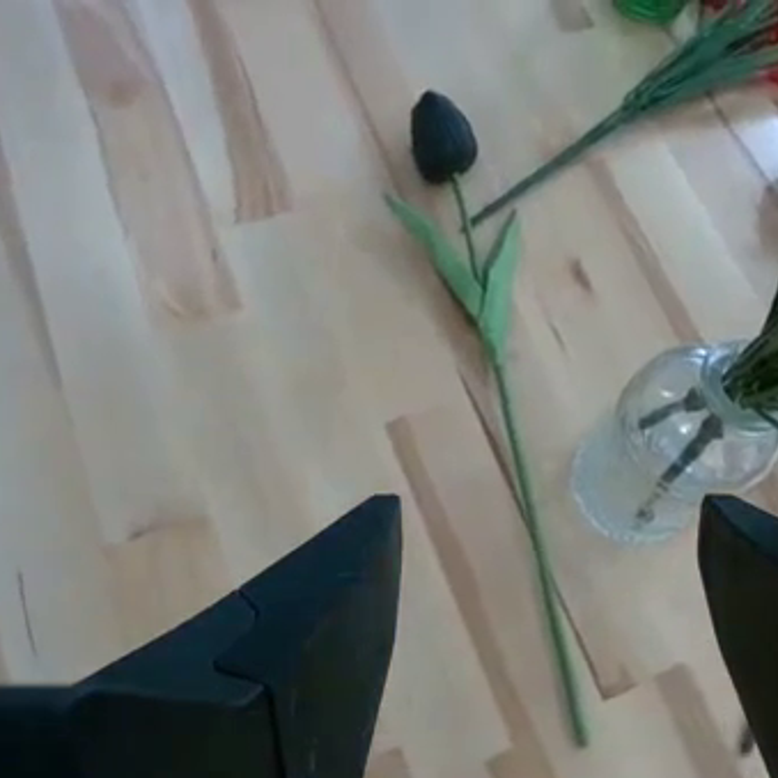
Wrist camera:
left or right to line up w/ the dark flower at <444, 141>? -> left
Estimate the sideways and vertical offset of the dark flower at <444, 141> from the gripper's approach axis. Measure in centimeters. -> 4.0 centimeters left, 4.9 centimeters up
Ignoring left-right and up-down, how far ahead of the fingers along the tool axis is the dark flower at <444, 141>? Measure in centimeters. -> 32.1 centimeters
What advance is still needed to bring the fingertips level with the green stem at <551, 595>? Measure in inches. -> 7.5 inches
